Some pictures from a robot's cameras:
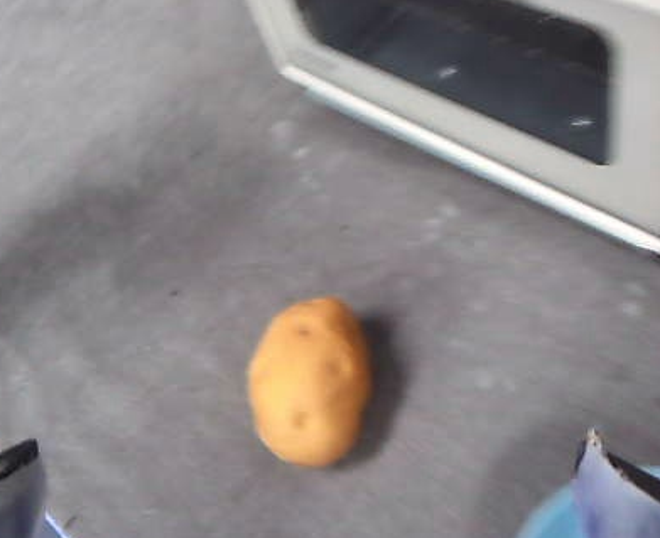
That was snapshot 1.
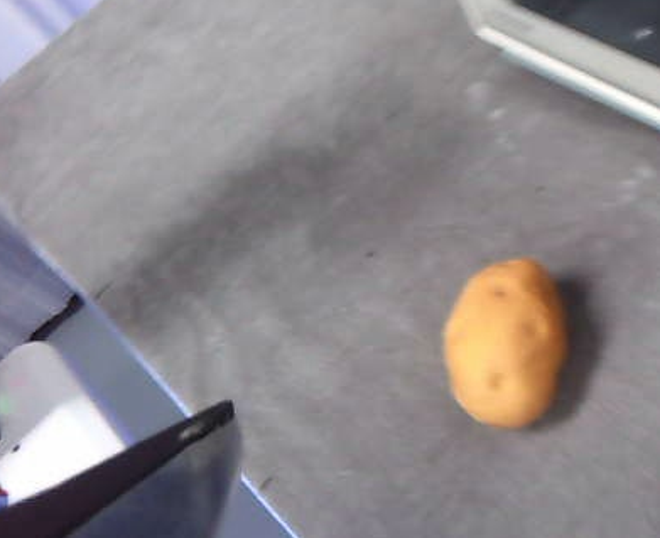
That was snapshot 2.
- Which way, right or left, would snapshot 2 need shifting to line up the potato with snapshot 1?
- left
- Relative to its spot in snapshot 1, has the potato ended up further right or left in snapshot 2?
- right
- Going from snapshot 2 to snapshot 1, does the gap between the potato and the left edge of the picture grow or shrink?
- shrink
